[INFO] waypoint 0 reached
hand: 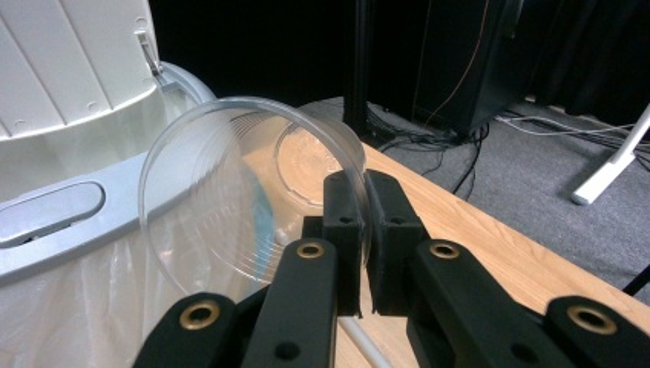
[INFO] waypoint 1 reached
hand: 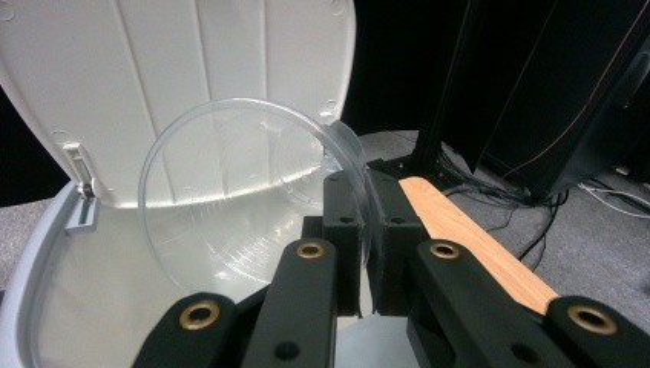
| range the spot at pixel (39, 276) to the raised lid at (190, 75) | 0.4 ft |
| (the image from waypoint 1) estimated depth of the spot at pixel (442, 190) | 5.2 ft |
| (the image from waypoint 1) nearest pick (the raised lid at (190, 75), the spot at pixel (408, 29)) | the raised lid at (190, 75) |
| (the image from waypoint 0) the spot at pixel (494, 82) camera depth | 4.9 ft |
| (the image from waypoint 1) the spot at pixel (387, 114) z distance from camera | 5.2 ft |
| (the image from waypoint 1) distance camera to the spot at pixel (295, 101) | 0.7 ft |
